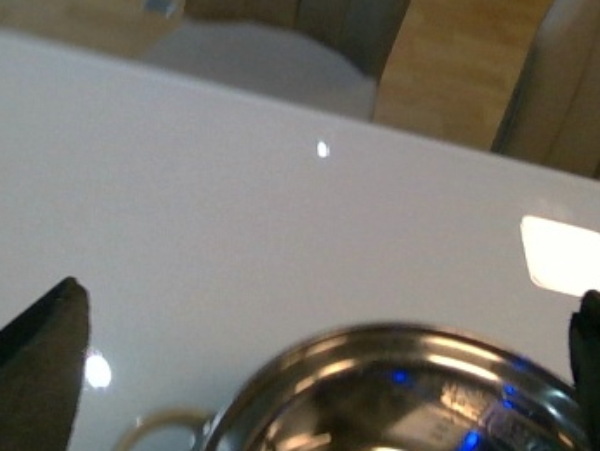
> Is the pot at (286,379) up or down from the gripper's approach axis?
Down.
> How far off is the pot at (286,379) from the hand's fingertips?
9.6 in.
